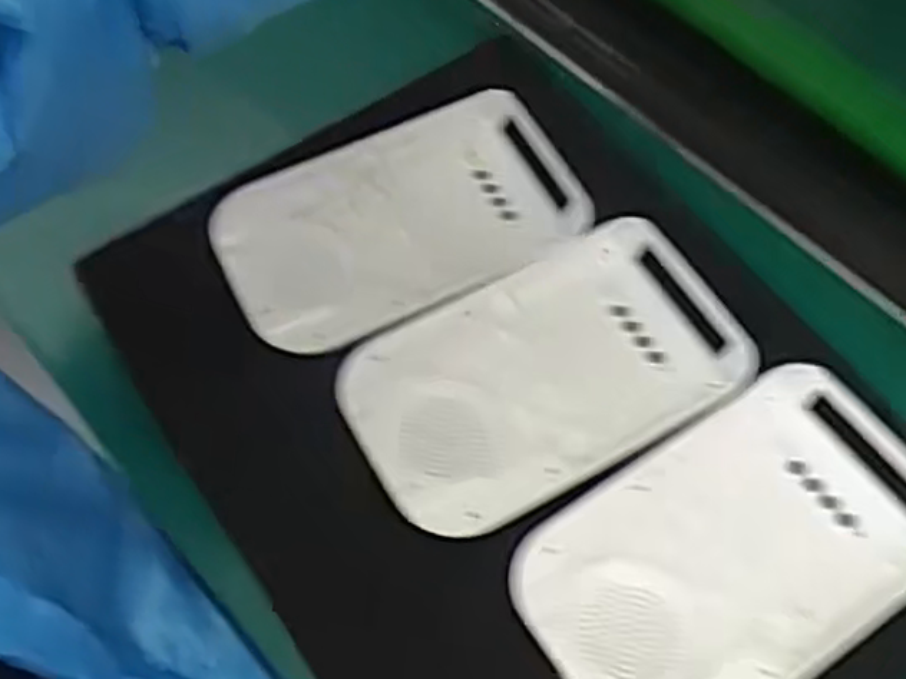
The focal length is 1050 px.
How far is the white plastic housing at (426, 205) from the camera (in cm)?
48.0
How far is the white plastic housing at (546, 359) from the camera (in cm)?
43.7
